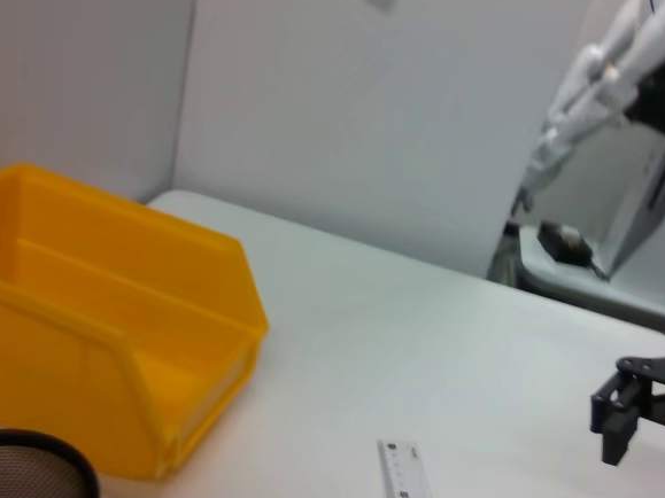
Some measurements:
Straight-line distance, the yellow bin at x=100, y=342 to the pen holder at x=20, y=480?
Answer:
0.08 m or so.
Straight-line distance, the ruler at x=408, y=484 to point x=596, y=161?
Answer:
2.23 m or so.
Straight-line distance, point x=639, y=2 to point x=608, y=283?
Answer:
0.77 m or so.
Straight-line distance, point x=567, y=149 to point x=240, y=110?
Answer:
1.25 m or so.
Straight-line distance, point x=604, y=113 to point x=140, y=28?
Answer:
1.38 m or so.
